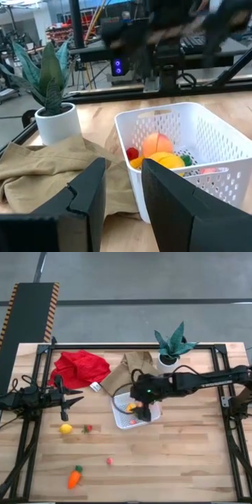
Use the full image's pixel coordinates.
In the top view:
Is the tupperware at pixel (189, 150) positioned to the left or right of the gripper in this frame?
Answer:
right
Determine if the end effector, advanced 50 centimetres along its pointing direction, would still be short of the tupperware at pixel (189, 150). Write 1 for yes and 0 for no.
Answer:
0
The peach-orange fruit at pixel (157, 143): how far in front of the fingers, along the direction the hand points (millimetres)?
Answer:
239 millimetres
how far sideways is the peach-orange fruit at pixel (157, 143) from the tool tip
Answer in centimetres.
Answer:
right: 7.6 centimetres
